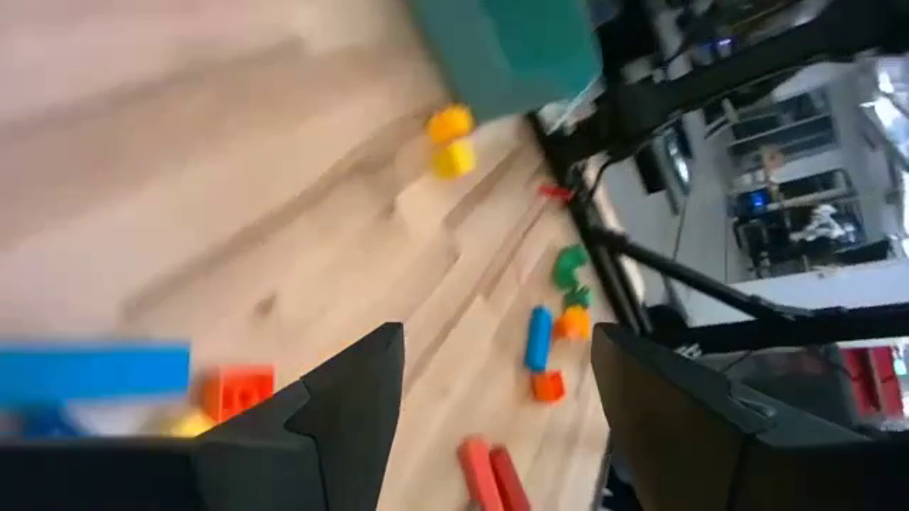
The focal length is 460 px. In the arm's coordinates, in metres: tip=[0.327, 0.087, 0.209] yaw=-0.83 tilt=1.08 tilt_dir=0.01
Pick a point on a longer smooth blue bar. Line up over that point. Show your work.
Longer smooth blue bar: pixel (54, 374)
Spot straight below the gripper: (167, 391)
Offset right in the picture ≈ -0.045 m
Offset up in the picture ≈ 0.004 m
Picture right, in the arm's axes = (cos(yaw), sin(yaw)) = (cos(-0.83), sin(-0.83)) = (0.675, -0.738)
Picture up, in the arm's axes = (-sin(yaw), cos(yaw)) = (0.738, 0.675)
Move = offset right × picture right + offset up × picture up = -0.045 × (0.675, -0.738) + 0.004 × (0.738, 0.675) = (-0.027, 0.036) m
Goal = tip + move = (0.327, 0.087) + (-0.027, 0.036) = (0.300, 0.123) m
Distance to move = √((-0.027)² + 0.036²) = 0.045 m
Lined up already (within 0.02 m)? 0.045 ≥ 0.02, so no
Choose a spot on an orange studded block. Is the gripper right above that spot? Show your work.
Orange studded block: pixel (237, 385)
Spot straight below the gripper: (167, 391)
Offset right in the picture ≈ 0.032 m
Offset up in the picture ≈ 0.006 m
Picture right, in the arm's axes = (cos(yaw), sin(yaw)) = (cos(-0.83), sin(-0.83)) = (0.675, -0.738)
Picture up, in the arm's axes = (-sin(yaw), cos(yaw)) = (0.738, 0.675)
Move = offset right × picture right + offset up × picture up = 0.032 × (0.675, -0.738) + 0.006 × (0.738, 0.675) = (0.026, -0.020) m
Goal = tip + move = (0.327, 0.087) + (0.026, -0.020) = (0.353, 0.067) m
Distance to move = √(0.026² + (-0.020)²) = 0.033 m
Lined up (within 0.02 m)? 0.033 ≥ 0.02, so no
